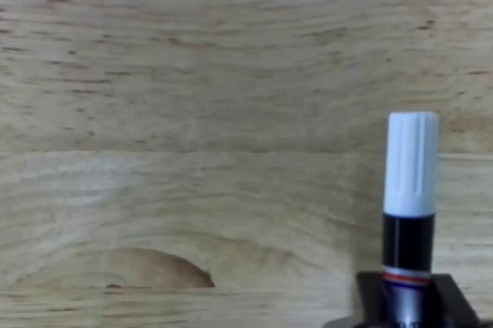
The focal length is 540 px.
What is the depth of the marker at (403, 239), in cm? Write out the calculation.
True span ≈ 1.4 cm
Endpoints: (383, 239), (432, 241)
Apparent span = √((432 − 383)² + (241 − 239)²) = 49 px
Depth = focal length × true span / apparent span = 540 × 1.4 / 49 = 15.4 cm
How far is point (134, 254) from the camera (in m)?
0.202
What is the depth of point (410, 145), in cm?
15.4
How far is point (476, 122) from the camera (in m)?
0.190
